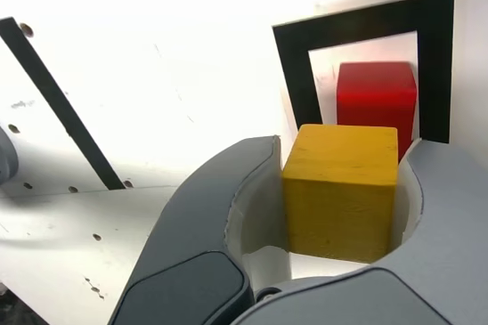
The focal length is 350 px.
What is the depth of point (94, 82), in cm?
24.9
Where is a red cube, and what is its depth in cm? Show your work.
Position in the image: (377, 92)
Opposite edges: (337, 110), (414, 110)
Size in pixels = 414 - 337 = 77 px
Real size ≈ 3.9 cm
Depth = focal length × real size / size in pixels = 350 × 3.9 / 77 = 17.7 cm
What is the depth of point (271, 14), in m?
0.198
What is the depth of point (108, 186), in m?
0.316
